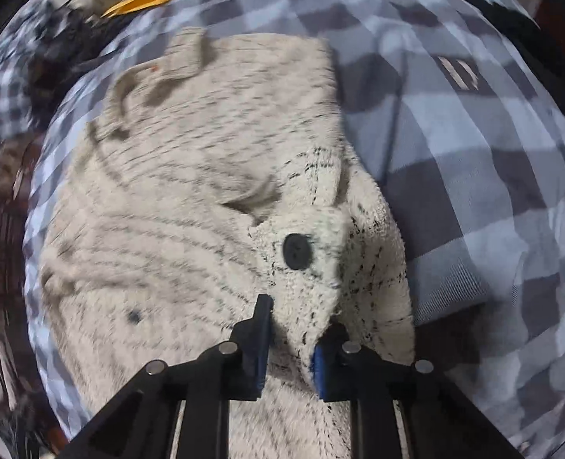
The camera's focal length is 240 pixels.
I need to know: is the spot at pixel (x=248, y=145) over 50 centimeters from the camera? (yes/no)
No.
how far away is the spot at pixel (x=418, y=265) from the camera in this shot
16.9 centimeters.
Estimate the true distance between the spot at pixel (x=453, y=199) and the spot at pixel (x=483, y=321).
11.5 centimeters.
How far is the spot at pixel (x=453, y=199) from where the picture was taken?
17.2 centimeters.
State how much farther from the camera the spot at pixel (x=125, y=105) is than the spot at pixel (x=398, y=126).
7.9 centimeters.
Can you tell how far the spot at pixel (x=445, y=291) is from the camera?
15.7 centimeters.
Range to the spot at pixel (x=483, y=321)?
14.5 centimeters.
